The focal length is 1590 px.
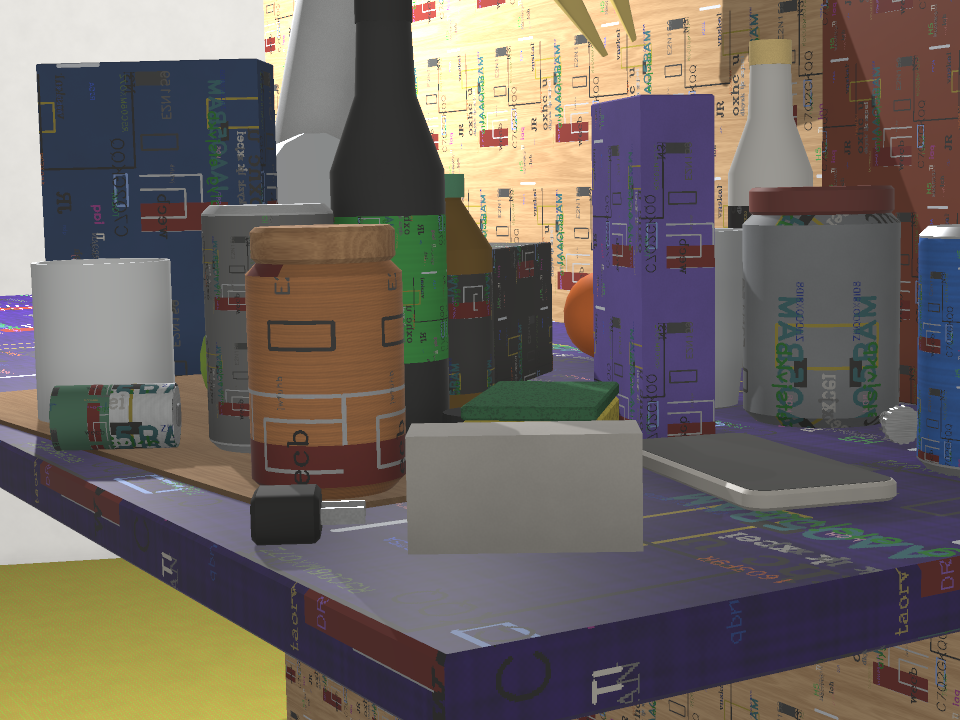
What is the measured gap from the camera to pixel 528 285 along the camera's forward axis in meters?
1.057

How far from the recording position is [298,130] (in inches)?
53.24

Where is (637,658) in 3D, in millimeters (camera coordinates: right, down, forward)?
(48, 91, 482)

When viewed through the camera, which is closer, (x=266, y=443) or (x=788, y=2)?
(x=266, y=443)

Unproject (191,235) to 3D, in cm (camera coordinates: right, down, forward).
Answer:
(-20.4, -8.8, 112.3)

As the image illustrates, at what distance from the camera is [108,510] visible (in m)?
0.700

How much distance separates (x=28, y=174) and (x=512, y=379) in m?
3.316

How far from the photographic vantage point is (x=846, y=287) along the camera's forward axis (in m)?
0.834

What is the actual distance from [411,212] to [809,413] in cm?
23.7

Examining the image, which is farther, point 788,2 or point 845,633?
point 788,2

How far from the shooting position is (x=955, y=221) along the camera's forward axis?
2.919ft

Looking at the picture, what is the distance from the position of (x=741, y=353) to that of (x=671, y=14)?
0.650 m

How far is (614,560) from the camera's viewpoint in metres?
0.557

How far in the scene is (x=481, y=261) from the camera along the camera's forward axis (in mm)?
880

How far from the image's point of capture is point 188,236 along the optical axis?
1123 millimetres

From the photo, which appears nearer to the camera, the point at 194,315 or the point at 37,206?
the point at 194,315

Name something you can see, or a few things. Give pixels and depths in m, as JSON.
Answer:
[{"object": "plug", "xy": [298, 514], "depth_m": 0.585}, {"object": "bolt", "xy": [899, 424], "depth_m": 0.789}]
